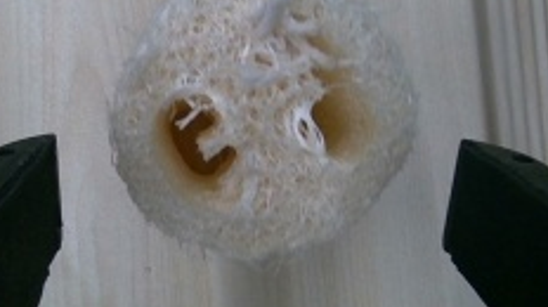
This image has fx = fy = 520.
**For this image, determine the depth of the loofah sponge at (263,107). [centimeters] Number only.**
10.3

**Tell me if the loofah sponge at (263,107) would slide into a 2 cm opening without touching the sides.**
No

